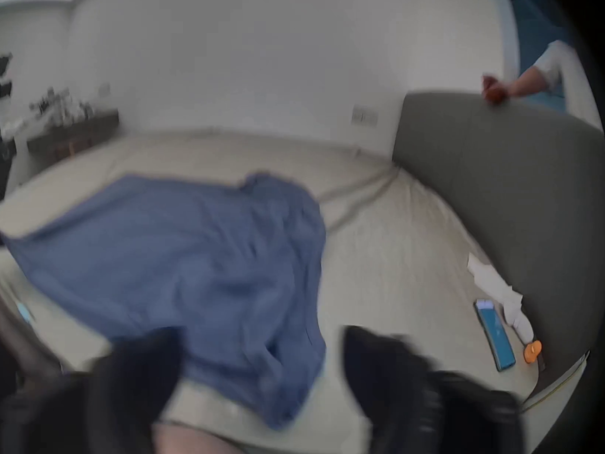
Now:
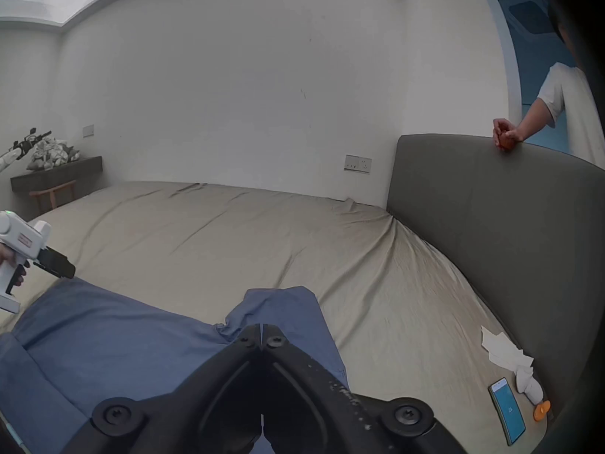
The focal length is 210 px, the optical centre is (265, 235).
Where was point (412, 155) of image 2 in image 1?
[417, 109]
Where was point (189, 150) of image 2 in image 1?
[204, 99]
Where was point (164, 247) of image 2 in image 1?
[182, 169]
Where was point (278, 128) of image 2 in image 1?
[288, 78]
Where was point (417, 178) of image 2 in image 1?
[419, 129]
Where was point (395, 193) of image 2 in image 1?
[400, 144]
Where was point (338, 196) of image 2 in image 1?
[345, 144]
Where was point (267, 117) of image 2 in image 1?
[278, 69]
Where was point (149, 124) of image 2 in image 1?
[165, 78]
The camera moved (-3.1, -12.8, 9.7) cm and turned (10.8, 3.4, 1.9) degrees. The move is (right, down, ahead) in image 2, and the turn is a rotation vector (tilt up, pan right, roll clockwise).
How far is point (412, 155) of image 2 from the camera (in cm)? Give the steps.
Match in image 1: (417, 109)
Lens distortion: too large to triangulate
Depth by eye ≈ 91.1 cm
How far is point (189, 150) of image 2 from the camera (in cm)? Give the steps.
Match in image 1: (204, 99)
Lens distortion: too large to triangulate
Depth by eye ≈ 129.0 cm
